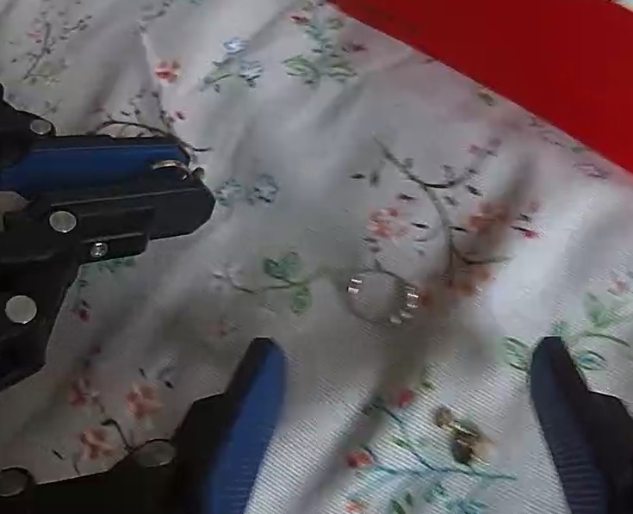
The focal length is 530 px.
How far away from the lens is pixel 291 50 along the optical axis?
0.19 meters

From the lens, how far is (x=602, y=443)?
73 mm

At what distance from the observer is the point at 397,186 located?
15.7cm

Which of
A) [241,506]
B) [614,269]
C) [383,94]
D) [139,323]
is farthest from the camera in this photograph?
[383,94]

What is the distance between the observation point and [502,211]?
0.15 meters

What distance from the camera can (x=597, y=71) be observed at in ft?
0.41

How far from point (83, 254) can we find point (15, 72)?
0.528 ft

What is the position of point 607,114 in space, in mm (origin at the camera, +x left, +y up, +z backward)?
(-85, 41, -134)

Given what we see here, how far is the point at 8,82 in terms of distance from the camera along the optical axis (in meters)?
0.22

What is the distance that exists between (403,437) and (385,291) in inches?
1.58

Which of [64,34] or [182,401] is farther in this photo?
[64,34]

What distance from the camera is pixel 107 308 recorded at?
0.514ft

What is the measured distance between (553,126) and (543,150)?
0.50 inches

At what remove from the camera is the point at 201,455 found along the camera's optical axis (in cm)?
8.2

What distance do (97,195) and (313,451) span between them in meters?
0.08

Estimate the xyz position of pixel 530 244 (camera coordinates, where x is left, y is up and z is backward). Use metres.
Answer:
(-0.060, 0.003, -0.140)

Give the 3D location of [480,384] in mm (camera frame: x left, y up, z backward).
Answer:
(-41, -33, -129)

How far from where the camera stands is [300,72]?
0.600 ft

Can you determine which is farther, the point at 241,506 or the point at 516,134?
the point at 516,134

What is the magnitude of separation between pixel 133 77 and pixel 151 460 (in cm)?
16.0

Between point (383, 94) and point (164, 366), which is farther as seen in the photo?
point (383, 94)

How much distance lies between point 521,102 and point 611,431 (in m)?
0.12

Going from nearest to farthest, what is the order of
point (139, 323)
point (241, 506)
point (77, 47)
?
point (241, 506), point (139, 323), point (77, 47)
